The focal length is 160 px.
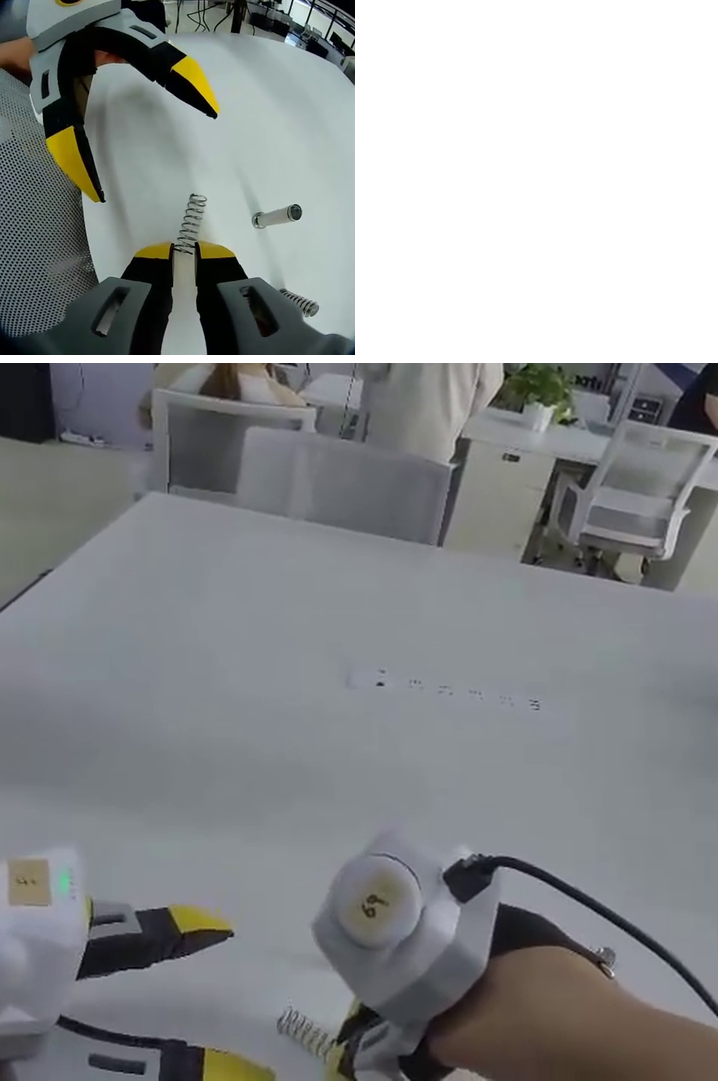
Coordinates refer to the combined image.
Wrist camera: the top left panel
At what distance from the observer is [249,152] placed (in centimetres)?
15.9

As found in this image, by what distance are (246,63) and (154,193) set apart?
0.980 ft

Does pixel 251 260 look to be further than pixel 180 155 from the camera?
No

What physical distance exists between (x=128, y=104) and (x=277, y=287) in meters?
0.284

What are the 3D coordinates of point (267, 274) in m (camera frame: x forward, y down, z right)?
(0.113, 0.096, 0.087)

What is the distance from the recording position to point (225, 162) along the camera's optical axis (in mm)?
156

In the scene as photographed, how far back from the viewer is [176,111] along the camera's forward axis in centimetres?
18.1

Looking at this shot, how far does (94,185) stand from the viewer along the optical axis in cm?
8.3

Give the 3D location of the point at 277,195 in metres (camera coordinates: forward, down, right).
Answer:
(0.141, 0.019, 0.106)

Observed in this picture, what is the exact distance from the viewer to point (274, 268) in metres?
0.114

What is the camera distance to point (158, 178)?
15.2 centimetres

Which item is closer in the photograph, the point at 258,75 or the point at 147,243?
the point at 147,243

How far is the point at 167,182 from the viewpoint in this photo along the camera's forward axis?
0.150 meters

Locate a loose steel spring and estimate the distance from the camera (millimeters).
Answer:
(189, 219), 137 millimeters

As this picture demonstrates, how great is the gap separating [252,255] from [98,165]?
0.185 meters

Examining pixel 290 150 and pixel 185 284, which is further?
pixel 290 150

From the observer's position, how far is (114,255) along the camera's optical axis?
127 mm

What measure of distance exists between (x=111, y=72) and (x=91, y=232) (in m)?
0.273
